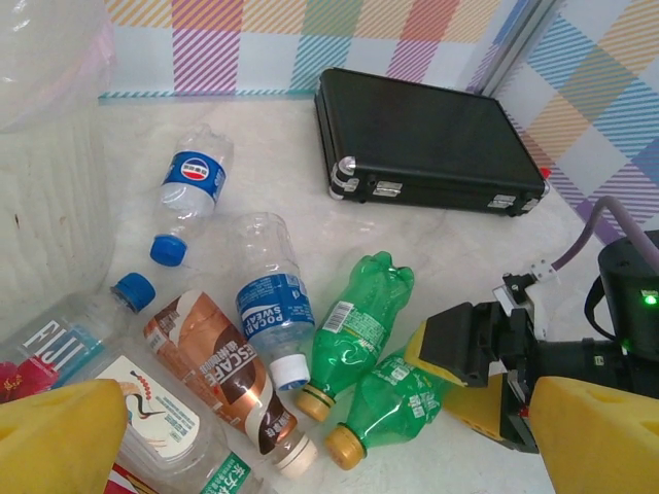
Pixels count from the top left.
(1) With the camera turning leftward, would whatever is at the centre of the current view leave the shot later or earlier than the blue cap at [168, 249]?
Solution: earlier
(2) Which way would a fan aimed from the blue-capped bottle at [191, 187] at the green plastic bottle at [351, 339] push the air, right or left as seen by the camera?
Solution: right
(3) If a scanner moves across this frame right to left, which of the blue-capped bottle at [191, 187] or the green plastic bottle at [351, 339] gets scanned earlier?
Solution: the green plastic bottle
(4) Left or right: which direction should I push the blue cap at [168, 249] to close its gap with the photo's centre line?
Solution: right
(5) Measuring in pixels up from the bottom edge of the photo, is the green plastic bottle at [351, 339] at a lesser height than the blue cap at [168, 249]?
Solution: yes
